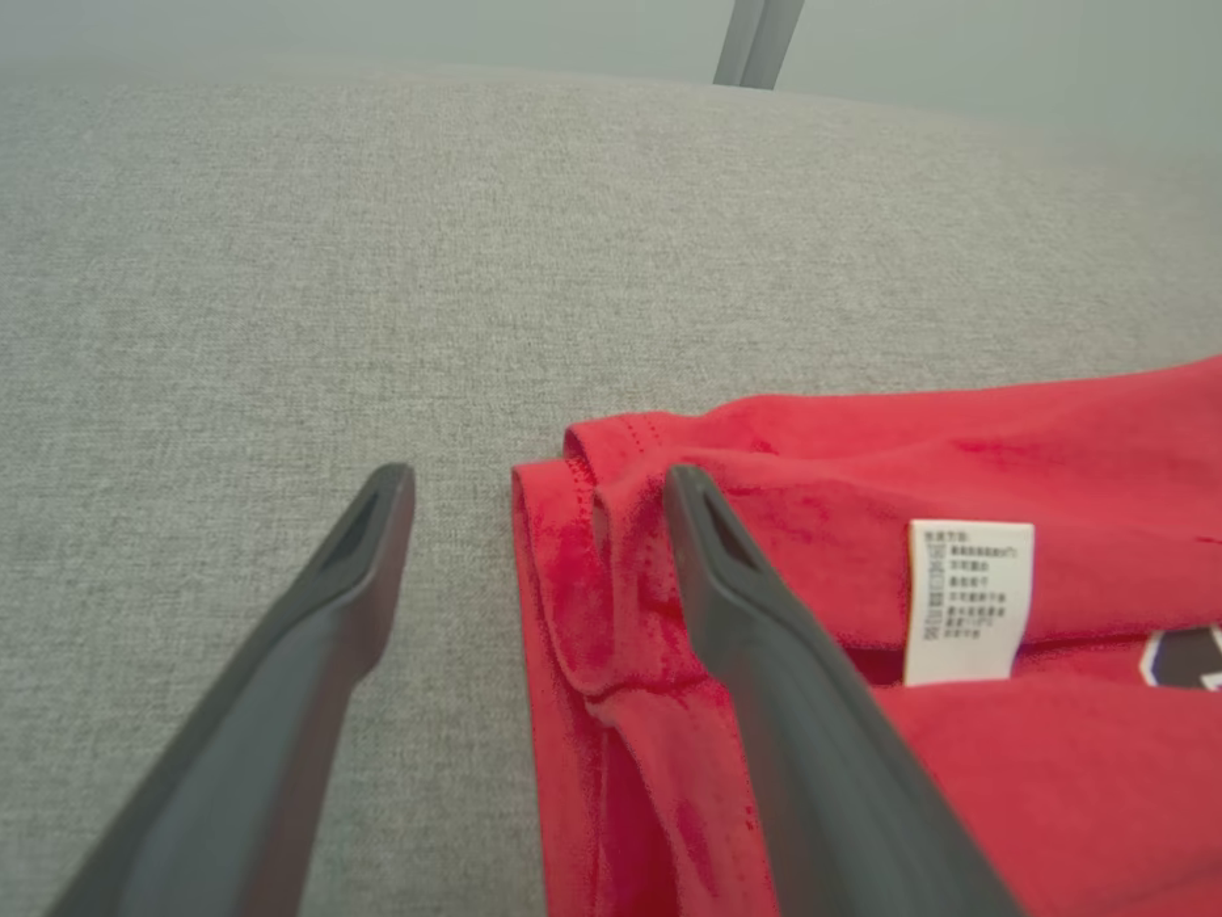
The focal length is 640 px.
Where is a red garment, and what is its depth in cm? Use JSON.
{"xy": [1157, 802], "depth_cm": 11.1}
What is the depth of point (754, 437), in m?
0.162
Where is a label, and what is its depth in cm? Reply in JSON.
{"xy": [970, 555], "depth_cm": 12.1}
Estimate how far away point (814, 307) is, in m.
0.212
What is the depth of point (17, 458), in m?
0.150
